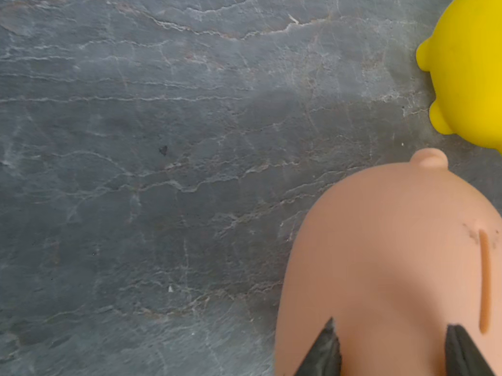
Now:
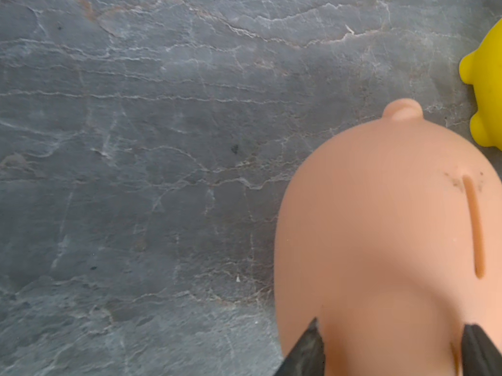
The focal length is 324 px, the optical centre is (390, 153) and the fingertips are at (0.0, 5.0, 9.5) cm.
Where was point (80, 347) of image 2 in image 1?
out of view
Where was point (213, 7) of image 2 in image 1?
[135, 0]
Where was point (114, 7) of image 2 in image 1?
[15, 3]
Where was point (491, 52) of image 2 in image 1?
[443, 35]
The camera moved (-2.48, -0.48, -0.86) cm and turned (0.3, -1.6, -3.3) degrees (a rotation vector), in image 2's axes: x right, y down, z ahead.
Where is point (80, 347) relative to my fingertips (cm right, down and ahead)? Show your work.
Same point in image 1: out of view, so can't triangulate
Depth by eye ≈ 12.8 cm
Right of the camera ≈ -12.3 cm
Down from the camera ≈ 7.2 cm
Offset = (right, down, depth) − fingertips = (-12.3, 7.2, 12.8) − (0.0, 5.0, 9.5) = (-12.3, 2.2, 3.3) cm
Between the fingers? no
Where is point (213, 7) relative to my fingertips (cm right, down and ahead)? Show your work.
Same point in image 1: (135, 0)
Lens distortion: small
With the camera's turn undone = (135, 0) rotated by (-0.3, 1.6, 3.3) degrees = (159, -9)
Disparity in x = 159 − 213 = -54 px
Pixels from centre = 159 − 390 = -231 px
Depth = (focal length × move right − pixels from centre × move ahead) / disparity = (324 × (-2.48) − (-231) × (-0.86)) / (-54) = (-803.52 − 198.66) / (-54) = -1002.18 / (-54) = 18.6 cm
Right of the camera ≈ -10.2 cm
Down from the camera ≈ -7.8 cm
Offset = (right, down, depth) − fingertips = (-10.2, -7.8, 18.6) − (0.0, 5.0, 9.5) = (-10.2, -12.8, 9.1) cm
Between the fingers? no
